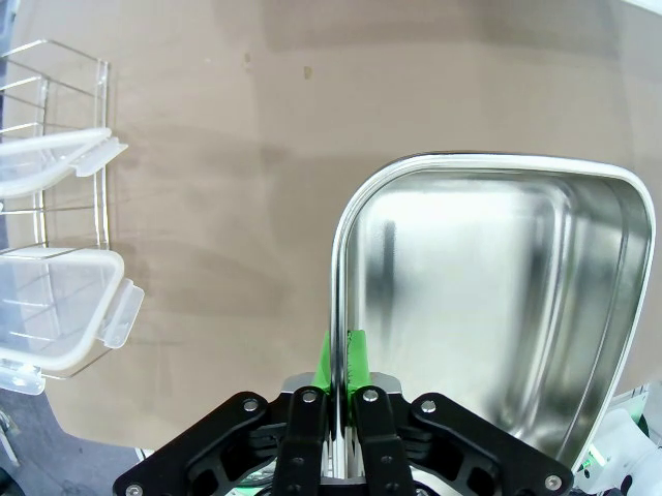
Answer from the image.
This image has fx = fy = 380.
In camera coordinates, pixel [272, 202] has a depth of 335 mm.
Pixel [190, 75] lies at a distance from pixel [297, 210] of about 166 mm.
Measured from the camera, the farther of pixel [190, 75] and pixel [271, 389] is pixel [271, 389].
The image puts pixel [177, 34] at a depth of 302 mm.
From pixel [558, 132] to pixel [272, 202] it is 304 mm.
Seen from the camera, pixel [558, 132] lies at a depth of 332 mm.
The z-distance from the camera to pixel [36, 142] is 275 mm.
Pixel [297, 210] has a depth from the camera of 338 mm.
